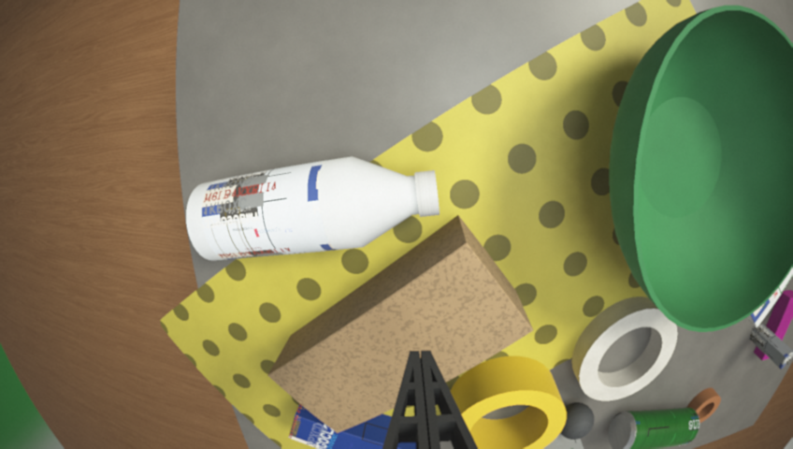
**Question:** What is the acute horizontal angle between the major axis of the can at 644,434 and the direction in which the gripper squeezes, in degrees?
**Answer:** 11

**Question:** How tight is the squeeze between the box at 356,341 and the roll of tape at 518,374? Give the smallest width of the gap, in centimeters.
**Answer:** 4.9

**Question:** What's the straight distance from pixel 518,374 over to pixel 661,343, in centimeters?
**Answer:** 15.7

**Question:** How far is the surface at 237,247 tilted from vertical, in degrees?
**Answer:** 61

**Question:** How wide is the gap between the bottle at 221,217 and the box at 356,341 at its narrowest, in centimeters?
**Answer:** 1.7

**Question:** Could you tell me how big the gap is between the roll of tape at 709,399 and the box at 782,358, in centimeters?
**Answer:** 8.7

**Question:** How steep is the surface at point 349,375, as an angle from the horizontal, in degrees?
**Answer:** 0

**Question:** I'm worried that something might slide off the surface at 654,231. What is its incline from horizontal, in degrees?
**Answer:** 32

